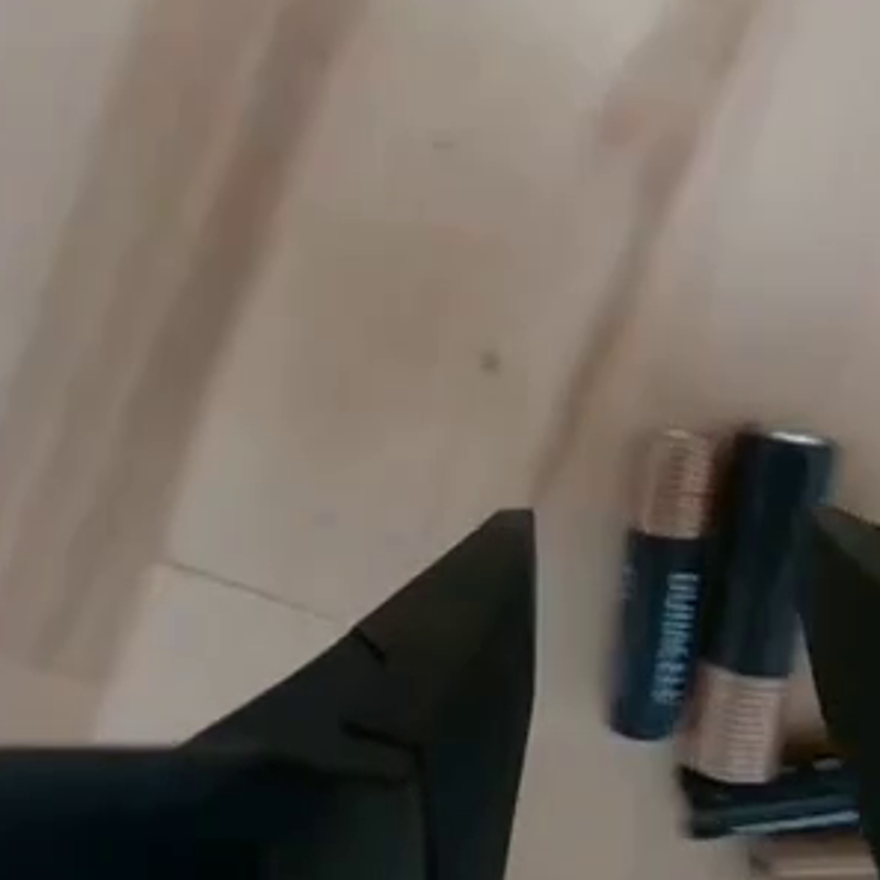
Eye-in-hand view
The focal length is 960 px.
Quick check: width of the thin dark battery located at [665, 567]?
Answer:
0.4 inches
Need to know how long the thin dark battery located at [665, 567] is before moving on.
a: 0.6 inches b: 1.7 inches c: 1.0 inches
Answer:
b: 1.7 inches
Checking: how far is the thin dark battery located at [665, 567] from my camera right now?
a: 5.1 inches b: 1.1 inches c: 11.2 inches d: 2.4 inches
Answer:
a: 5.1 inches
